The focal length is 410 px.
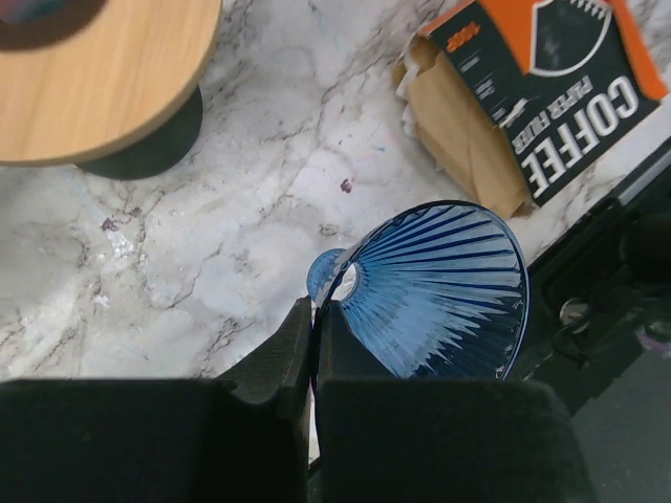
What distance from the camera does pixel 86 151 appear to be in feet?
0.39

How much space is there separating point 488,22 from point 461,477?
0.929 ft

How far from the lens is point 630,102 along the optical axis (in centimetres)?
28.4

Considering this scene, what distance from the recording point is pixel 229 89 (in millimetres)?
264

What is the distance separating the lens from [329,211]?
0.937ft

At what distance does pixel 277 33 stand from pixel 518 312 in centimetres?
23.0

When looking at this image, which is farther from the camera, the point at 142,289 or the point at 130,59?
the point at 142,289

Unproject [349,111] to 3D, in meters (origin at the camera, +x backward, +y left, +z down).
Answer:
(-0.285, -0.007, -0.101)

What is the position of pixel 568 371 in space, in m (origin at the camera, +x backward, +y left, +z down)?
(-0.343, -0.194, 0.097)

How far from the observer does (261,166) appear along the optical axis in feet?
0.89

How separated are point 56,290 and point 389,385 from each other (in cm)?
27.3

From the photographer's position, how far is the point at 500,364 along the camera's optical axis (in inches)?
6.48

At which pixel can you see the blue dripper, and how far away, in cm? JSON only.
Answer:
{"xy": [440, 293], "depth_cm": 17.9}

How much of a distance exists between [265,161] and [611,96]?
9.48 inches

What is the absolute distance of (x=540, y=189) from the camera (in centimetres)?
26.8

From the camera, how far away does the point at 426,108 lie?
0.869 ft

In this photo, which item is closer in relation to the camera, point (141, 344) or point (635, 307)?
point (141, 344)

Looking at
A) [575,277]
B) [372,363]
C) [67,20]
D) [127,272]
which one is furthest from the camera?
[575,277]
